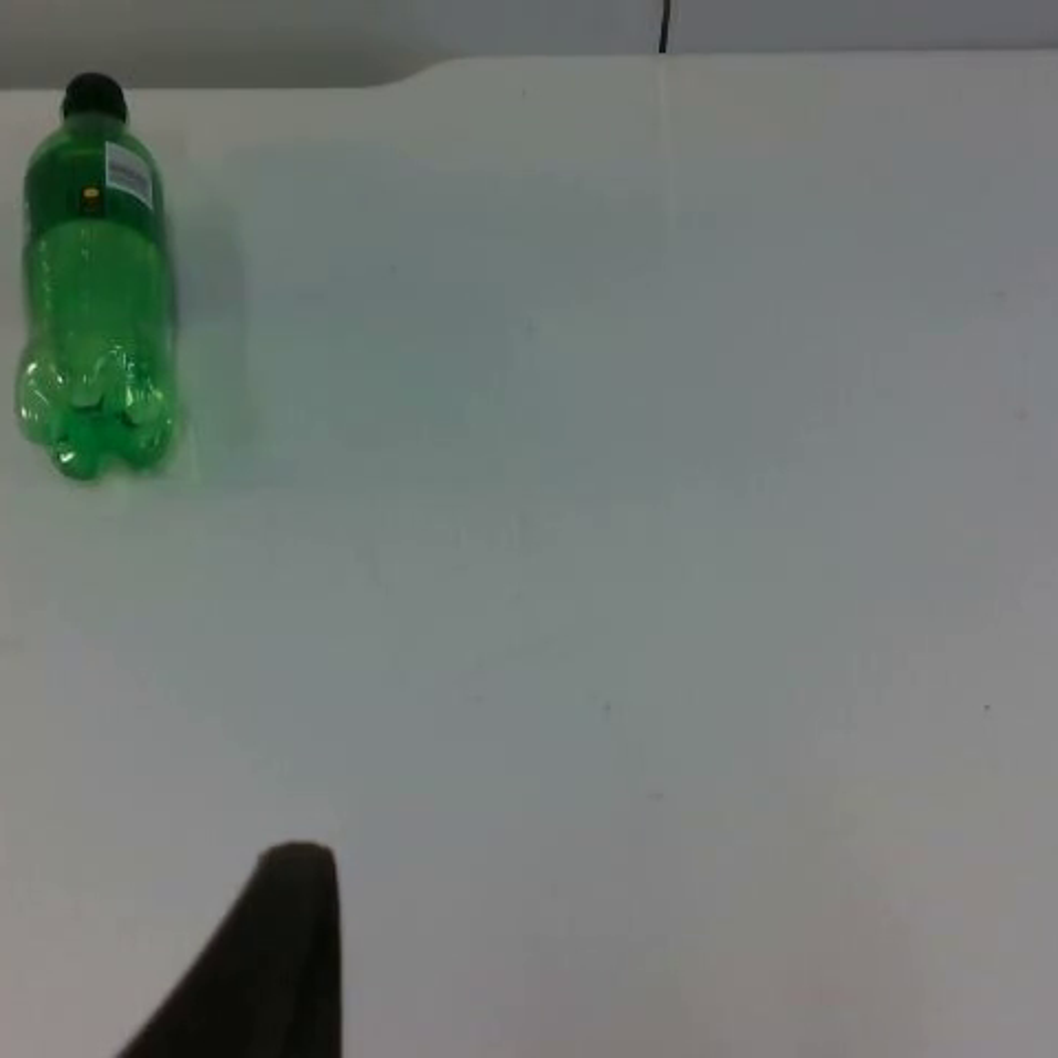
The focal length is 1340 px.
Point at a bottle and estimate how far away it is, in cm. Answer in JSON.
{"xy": [98, 395], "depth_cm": 51.4}
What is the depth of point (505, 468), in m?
0.543
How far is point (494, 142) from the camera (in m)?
0.690
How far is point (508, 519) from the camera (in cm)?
52.6
